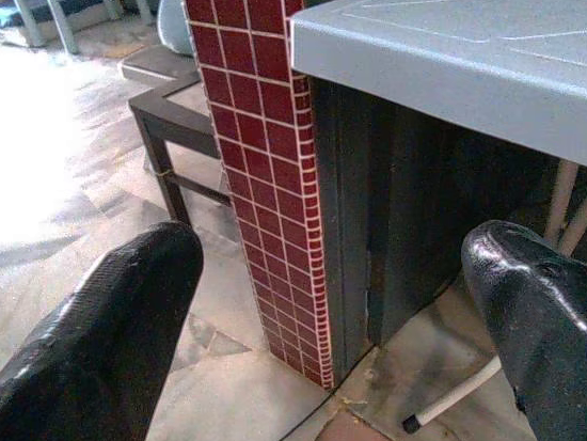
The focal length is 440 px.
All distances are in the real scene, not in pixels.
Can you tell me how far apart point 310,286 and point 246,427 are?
363 millimetres

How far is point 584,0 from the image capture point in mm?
337

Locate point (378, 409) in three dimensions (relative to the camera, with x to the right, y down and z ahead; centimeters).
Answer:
(16.4, 36.6, 82.9)

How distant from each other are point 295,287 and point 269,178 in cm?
21.2

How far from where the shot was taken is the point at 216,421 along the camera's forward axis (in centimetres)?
84.3

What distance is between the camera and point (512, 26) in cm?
30.1

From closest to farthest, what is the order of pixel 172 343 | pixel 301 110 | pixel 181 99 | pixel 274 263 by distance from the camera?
1. pixel 172 343
2. pixel 301 110
3. pixel 274 263
4. pixel 181 99

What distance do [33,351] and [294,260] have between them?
1.898ft

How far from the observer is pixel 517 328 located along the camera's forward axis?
0.08m

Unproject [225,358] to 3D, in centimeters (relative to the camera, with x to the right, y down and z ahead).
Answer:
(-14.6, 29.9, 94.1)

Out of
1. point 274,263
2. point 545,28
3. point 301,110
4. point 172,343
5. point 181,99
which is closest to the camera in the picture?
point 172,343

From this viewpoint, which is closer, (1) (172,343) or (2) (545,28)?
(1) (172,343)

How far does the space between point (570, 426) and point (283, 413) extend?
2.802 feet

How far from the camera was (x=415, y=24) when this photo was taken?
32.2 cm

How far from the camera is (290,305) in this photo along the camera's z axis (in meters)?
0.74

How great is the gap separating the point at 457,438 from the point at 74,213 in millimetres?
1233

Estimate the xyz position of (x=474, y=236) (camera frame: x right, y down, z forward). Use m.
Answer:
(0.041, 0.004, 0.097)

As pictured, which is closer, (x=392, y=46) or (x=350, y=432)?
(x=392, y=46)

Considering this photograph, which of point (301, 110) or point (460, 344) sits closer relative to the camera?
point (301, 110)

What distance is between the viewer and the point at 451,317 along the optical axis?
3.139ft

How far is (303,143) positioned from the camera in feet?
1.58

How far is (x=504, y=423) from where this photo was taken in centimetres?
78.1
